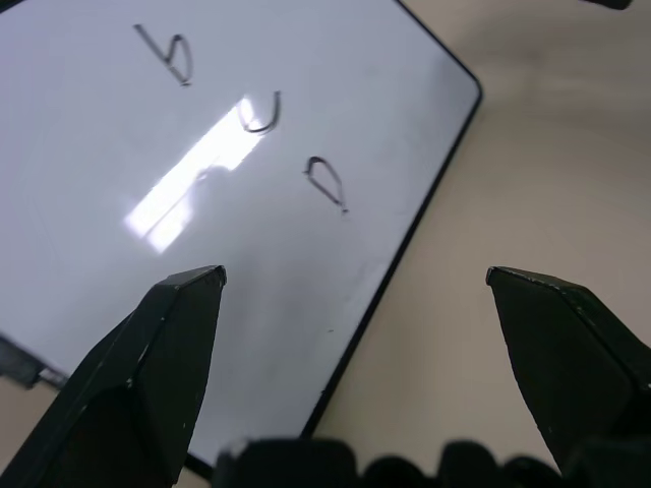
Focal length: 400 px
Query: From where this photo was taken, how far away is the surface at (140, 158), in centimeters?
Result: around 15.8 centimeters
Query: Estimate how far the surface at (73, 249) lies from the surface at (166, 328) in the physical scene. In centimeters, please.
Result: around 9.5 centimeters
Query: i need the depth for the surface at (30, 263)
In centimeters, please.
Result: around 13.3 centimeters
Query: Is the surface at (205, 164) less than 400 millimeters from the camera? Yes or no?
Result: yes
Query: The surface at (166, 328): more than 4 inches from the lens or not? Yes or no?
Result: no
